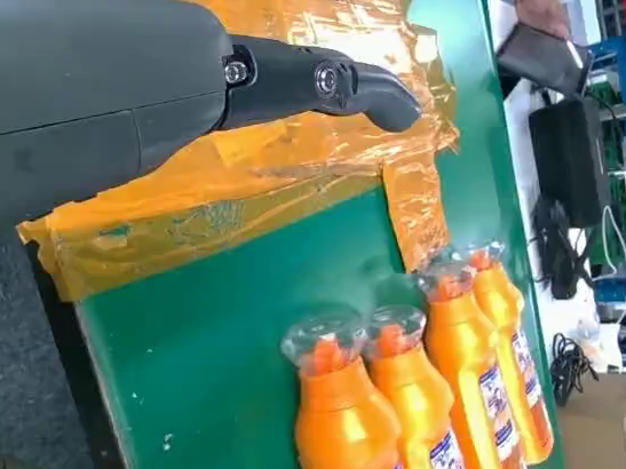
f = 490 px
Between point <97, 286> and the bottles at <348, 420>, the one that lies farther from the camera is the bottles at <348, 420>.
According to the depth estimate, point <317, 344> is 0.350 metres from the camera.
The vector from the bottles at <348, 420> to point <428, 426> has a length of 0.095 metres.
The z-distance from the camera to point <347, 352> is 0.351 metres.
